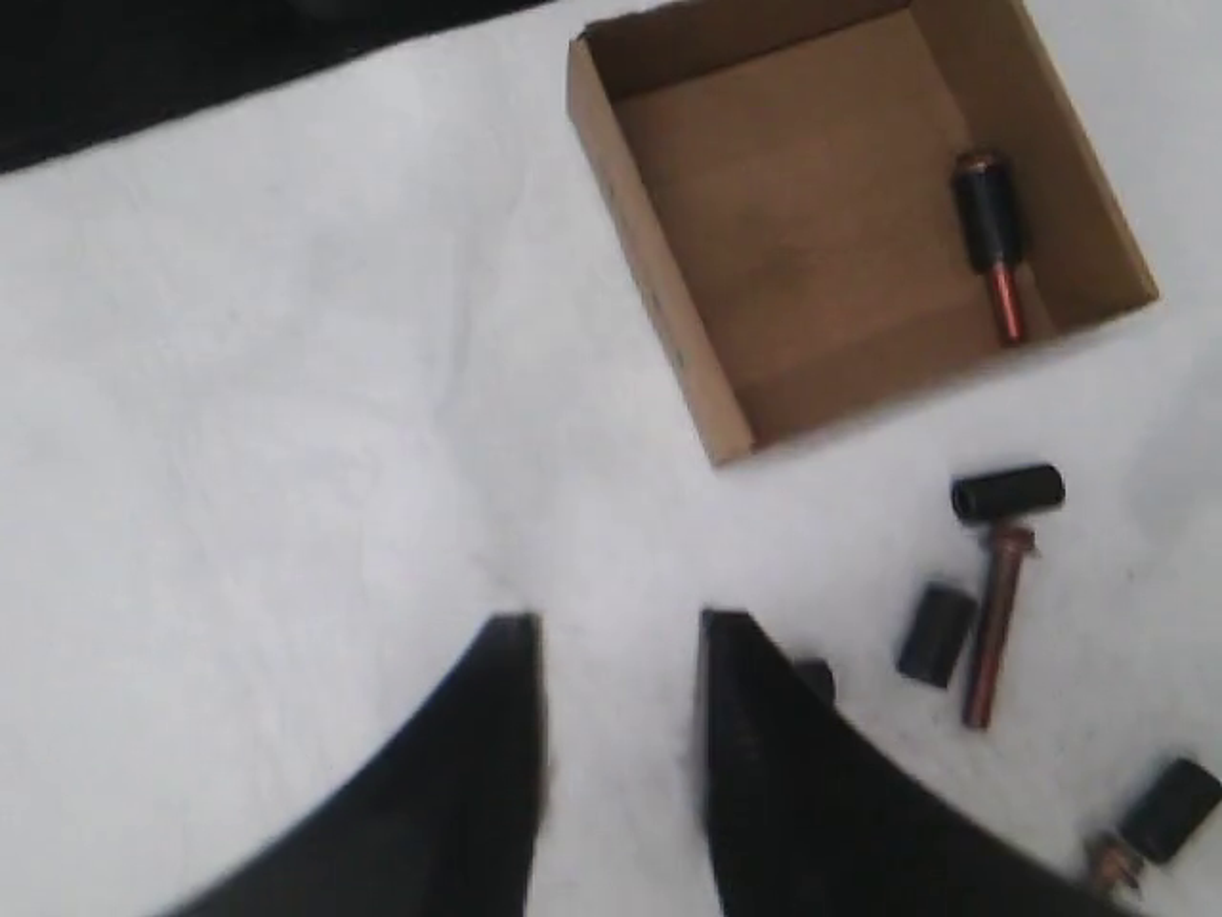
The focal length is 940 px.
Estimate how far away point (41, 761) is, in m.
0.316
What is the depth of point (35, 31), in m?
0.353
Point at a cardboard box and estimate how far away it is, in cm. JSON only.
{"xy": [800, 211], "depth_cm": 35.8}
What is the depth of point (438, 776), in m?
0.079
